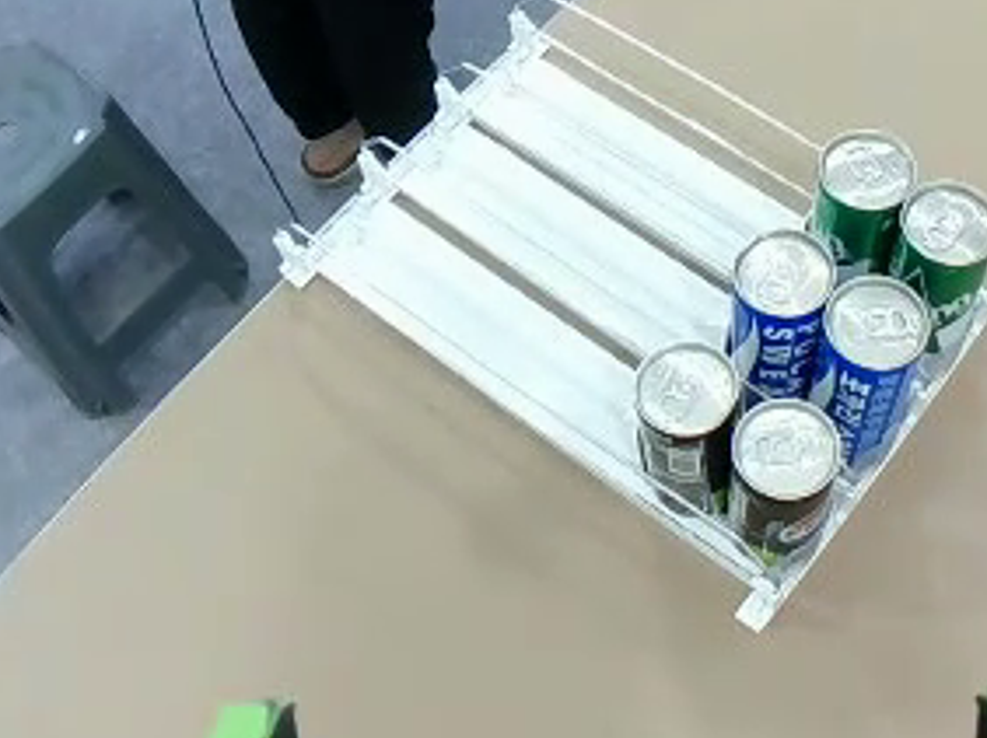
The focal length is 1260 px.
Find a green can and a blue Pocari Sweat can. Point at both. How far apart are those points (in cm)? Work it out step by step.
Green can: at (943, 253), depth ~ 62.0 cm
Blue Pocari Sweat can: at (782, 281), depth ~ 61.6 cm
Gap across the image ~ 8.4 cm
Depth gap = 62.0 - 61.6 = 0.4 cm
Total distance = sqrt(gap across the image**2 + depth gap**2) = sqrt(8.4**2 + 0.4**2) = 8.4 cm
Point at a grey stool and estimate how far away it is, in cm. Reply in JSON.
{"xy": [26, 148], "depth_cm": 146.6}
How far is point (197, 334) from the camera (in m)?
1.805
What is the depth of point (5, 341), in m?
1.817
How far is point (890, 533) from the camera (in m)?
0.699
